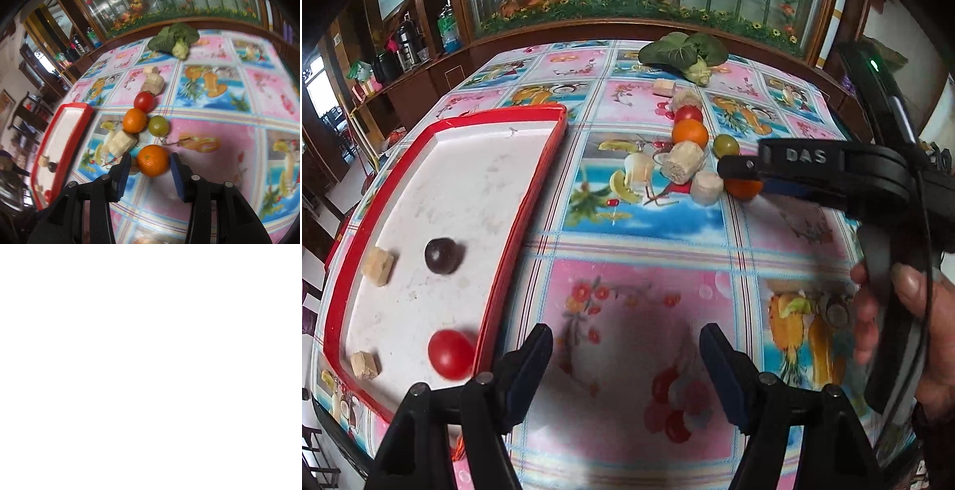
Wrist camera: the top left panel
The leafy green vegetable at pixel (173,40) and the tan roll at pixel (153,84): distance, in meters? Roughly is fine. Around 0.14 meters, point to point.
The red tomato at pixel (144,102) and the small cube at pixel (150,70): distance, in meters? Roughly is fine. Around 0.09 meters, point to point.
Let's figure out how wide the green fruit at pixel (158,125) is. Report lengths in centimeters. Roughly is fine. About 3 centimeters across.
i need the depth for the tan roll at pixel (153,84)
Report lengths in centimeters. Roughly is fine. The camera is 17 centimeters from the tan roll at pixel (153,84).
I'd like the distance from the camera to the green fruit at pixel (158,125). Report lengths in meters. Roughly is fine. Around 0.14 meters.
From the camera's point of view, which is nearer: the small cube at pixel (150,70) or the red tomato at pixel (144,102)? That's the red tomato.
